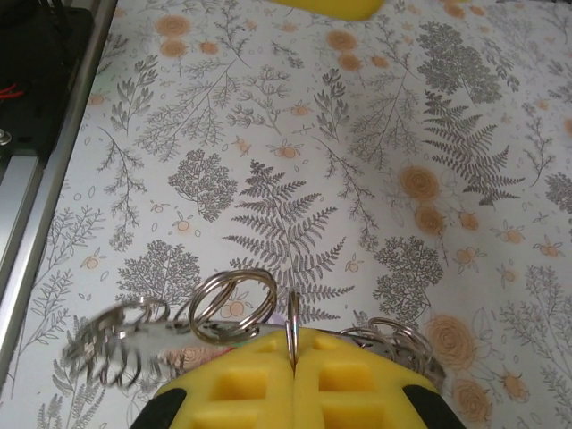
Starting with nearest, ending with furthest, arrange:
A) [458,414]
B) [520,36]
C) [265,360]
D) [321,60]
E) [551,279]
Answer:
1. [265,360]
2. [458,414]
3. [551,279]
4. [321,60]
5. [520,36]

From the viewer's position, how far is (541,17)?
0.527 m

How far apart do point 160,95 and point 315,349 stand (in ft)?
1.115

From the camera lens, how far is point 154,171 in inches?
12.11

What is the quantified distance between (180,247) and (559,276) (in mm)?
332

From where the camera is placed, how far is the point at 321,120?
36.3cm

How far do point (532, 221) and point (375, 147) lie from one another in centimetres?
16.7

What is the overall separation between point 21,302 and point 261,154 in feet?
0.723

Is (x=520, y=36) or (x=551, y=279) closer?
(x=551, y=279)

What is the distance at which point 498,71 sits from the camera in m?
0.446

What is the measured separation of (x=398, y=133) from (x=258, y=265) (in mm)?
209

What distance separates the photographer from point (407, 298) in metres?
0.281

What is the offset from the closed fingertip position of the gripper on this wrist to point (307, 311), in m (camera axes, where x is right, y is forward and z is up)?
(0.013, 0.172, -0.038)

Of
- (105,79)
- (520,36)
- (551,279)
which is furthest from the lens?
(520,36)

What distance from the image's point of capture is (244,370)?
7.1cm

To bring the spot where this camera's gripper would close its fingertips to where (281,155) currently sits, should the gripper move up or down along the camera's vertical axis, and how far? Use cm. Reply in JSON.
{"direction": "up", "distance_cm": 9.2}

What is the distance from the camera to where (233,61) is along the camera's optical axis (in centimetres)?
39.0

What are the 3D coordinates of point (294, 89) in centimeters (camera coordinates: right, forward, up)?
(0.6, 38.0, 13.6)

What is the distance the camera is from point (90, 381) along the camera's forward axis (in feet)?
0.736

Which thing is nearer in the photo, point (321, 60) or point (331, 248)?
point (331, 248)

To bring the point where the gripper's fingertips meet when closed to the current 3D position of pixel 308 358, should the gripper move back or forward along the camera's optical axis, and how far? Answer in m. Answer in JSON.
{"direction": "back", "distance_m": 0.020}

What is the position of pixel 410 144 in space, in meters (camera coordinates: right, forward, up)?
(0.127, 0.363, 0.073)

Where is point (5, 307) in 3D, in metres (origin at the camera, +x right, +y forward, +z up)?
(-0.197, 0.240, -0.065)

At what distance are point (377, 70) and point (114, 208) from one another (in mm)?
327

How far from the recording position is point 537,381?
26.3 cm

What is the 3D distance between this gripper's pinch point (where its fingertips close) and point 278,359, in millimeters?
21

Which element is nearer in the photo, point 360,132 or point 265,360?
point 265,360
